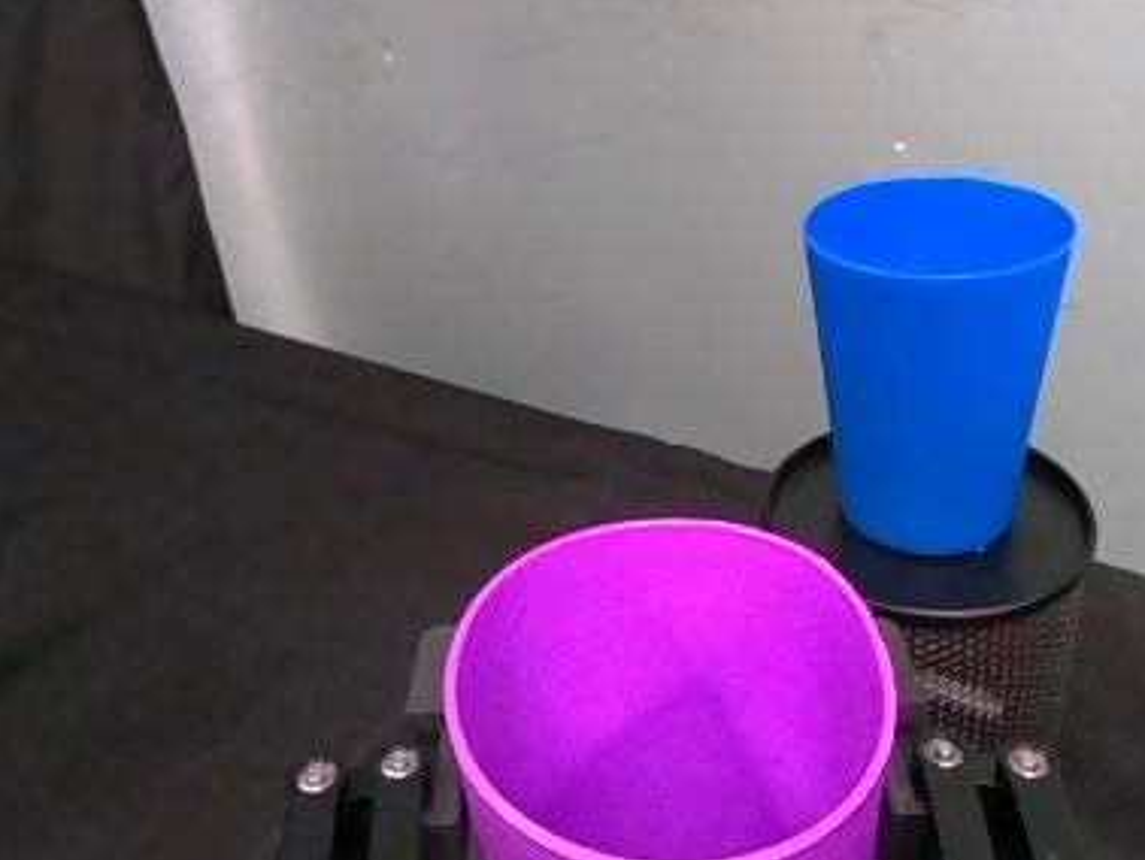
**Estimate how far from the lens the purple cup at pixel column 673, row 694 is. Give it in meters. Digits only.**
0.162

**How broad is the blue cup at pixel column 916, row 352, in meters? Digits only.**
0.051

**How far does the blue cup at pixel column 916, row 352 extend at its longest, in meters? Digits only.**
0.096

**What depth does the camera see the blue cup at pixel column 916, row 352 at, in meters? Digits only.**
0.270

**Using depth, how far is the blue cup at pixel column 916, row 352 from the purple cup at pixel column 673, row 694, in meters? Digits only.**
0.132

